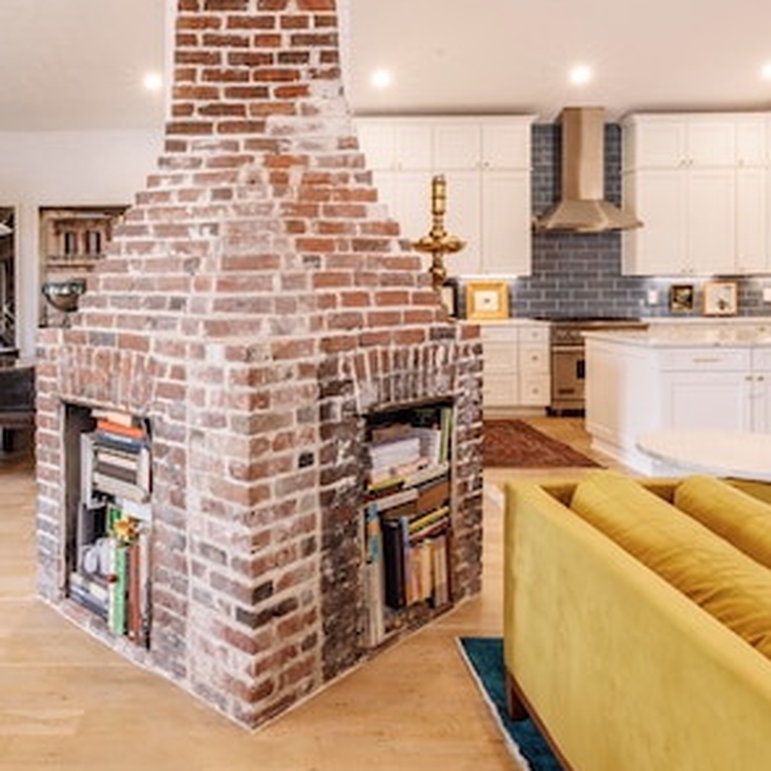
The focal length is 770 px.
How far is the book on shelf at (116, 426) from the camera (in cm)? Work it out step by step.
Edges: (95, 425), (146, 429)
Real size ≈ 17.7 cm
Apparent size = √((146 − 95)² + (429 − 425)²) = 51 px
Depth = focal length × real size ÷ apparent size = 770 × 17.7 ÷ 51 = 267.2 cm
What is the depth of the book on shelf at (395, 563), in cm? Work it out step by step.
Edges: (394, 519), (396, 609)
Real size ≈ 31.1 cm
Apparent size = √((396 − 394)² + (609 − 519)²) = 90 px
Depth = focal length × real size ÷ apparent size = 770 × 31.1 ÷ 90 = 266.1 cm
